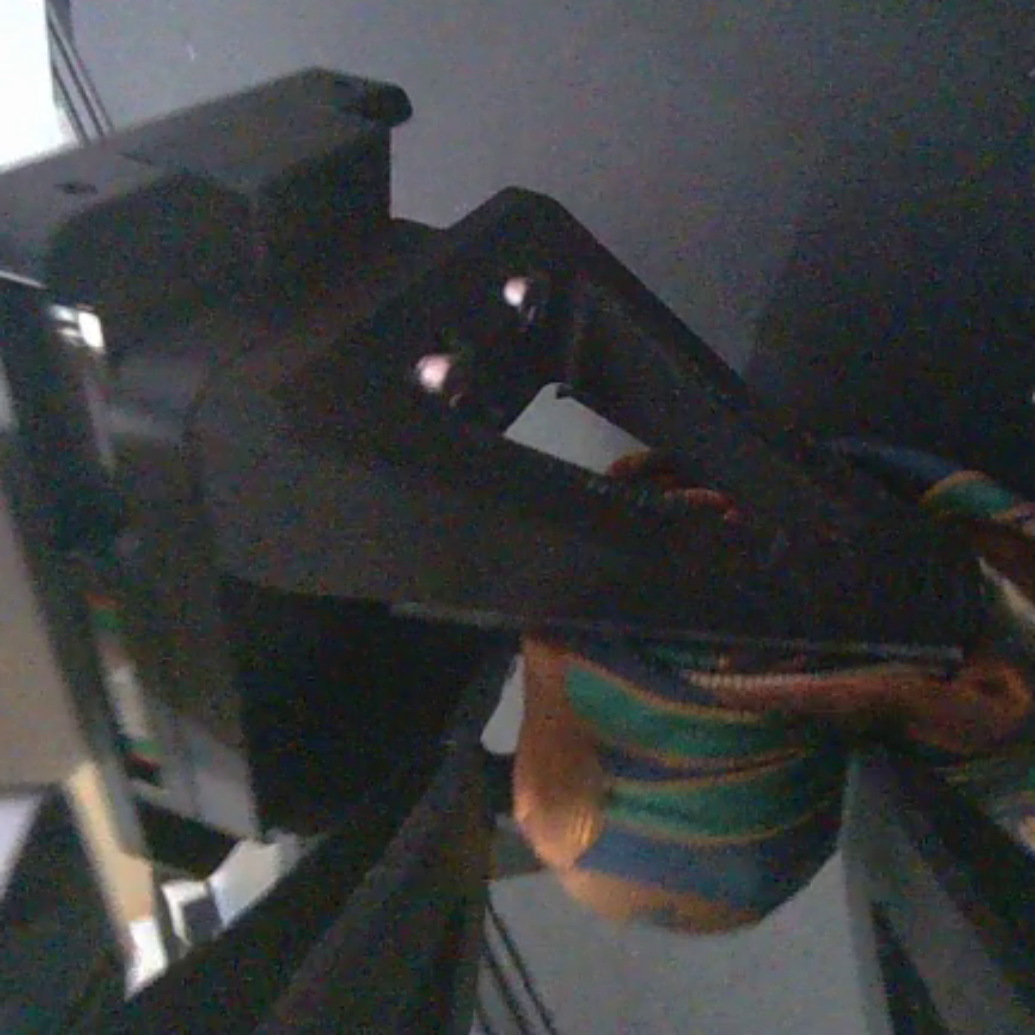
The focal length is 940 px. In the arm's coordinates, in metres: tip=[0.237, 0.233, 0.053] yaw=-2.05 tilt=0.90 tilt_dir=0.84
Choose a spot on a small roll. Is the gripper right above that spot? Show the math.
Small roll: pixel (699, 797)
Spot straight below the gripper: (940, 658)
Offset right in the image ≈ 0.000 m
Offset up in the image ≈ -0.002 m
Image right, in the arm's axes = (cos(yaw), sin(yaw)) = (cos(-2.05), sin(-2.05)) = (-0.461, -0.887)
Image up, in the arm's axes = (-sin(yaw), cos(yaw)) = (0.887, -0.461)
Move = offset right × image right + offset up × image up = 0.000 × (-0.461, -0.887) + (-0.002) × (0.887, -0.461) = (-0.002, 0.001) m
Goal = tip + move = (0.237, 0.233) + (-0.002, 0.001) = (0.235, 0.234) m
Distance to move = √((-0.002)² + 0.001²) = 0.002 m
Lined up (within 0.02 m)? 0.002 < 0.02, so yes
